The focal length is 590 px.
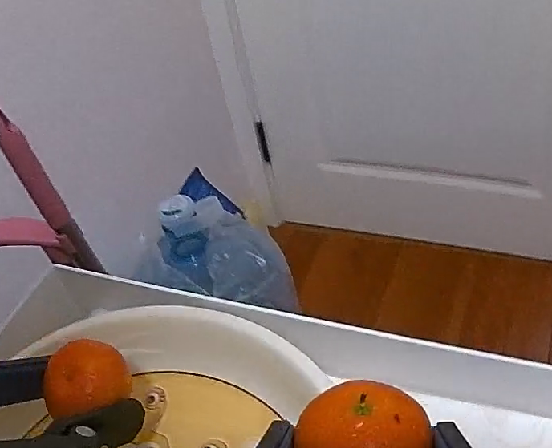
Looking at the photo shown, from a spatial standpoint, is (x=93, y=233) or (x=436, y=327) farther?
(x=436, y=327)

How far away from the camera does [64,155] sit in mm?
925

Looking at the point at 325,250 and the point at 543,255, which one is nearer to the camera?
the point at 543,255

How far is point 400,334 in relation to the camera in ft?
4.040

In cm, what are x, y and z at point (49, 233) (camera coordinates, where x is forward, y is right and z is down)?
(48.6, -19.4, 0.4)

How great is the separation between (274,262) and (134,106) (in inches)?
16.20

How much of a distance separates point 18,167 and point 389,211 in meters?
1.062

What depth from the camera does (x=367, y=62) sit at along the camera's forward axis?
1143 mm

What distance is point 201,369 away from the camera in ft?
0.881

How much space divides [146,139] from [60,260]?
64.0 cm

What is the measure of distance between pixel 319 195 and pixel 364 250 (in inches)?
6.78

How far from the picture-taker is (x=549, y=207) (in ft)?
3.866

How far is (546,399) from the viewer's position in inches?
8.46

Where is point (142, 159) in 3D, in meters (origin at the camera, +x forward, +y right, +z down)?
(1.108, -0.252, -0.125)

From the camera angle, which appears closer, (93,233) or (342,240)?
(93,233)

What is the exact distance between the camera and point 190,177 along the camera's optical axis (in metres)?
1.255

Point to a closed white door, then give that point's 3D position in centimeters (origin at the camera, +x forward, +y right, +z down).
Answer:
[432,2], at (100.0, 26.7, -40.4)

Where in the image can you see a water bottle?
(223, 263)

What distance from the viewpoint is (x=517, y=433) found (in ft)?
0.724
